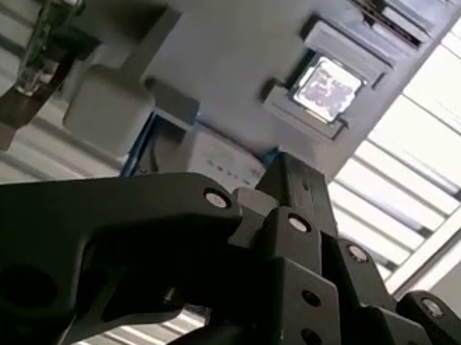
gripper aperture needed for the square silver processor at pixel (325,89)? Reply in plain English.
0.036 m, roughly.
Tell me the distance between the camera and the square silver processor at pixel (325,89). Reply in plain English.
Estimated at 0.342 m.
